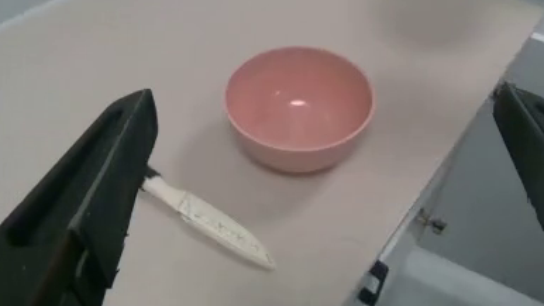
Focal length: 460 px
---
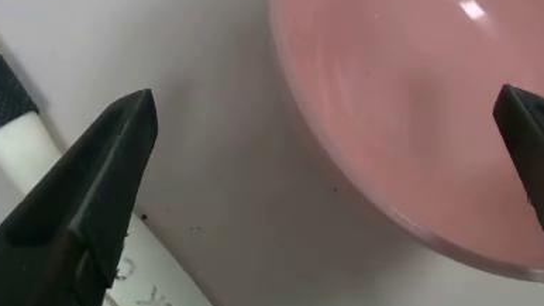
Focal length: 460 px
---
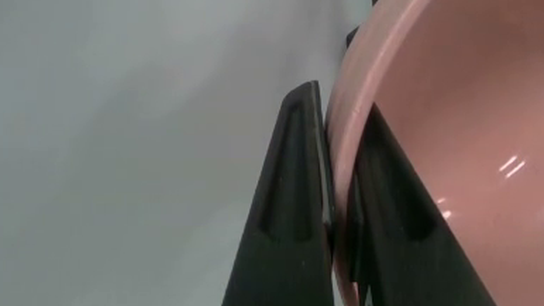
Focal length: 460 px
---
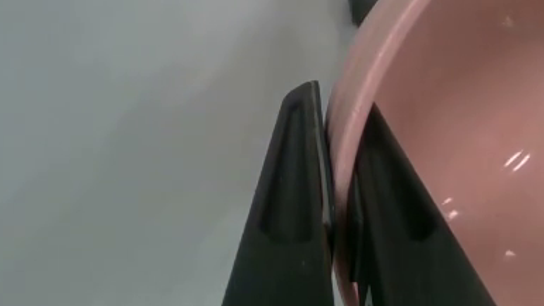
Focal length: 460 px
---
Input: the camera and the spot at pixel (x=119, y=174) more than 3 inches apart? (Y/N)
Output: Y.
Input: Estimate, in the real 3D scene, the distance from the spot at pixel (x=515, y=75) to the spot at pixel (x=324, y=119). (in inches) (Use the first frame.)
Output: 15.6 inches.
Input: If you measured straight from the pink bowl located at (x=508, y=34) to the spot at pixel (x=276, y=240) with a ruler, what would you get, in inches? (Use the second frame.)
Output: 5.0 inches.
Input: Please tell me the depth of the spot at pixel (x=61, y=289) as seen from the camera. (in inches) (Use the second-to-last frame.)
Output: 7.1 inches.
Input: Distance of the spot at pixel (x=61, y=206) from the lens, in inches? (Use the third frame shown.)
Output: 6.2 inches.
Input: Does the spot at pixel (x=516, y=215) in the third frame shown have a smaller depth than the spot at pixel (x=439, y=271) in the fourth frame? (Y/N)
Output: N.
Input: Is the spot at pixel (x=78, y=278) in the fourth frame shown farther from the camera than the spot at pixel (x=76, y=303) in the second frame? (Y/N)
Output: Y.
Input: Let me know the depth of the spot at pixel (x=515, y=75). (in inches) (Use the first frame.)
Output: 27.6 inches.
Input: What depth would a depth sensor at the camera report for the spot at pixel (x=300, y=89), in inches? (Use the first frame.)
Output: 19.7 inches.
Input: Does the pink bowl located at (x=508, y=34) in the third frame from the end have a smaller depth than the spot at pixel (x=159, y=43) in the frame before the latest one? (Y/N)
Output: N.
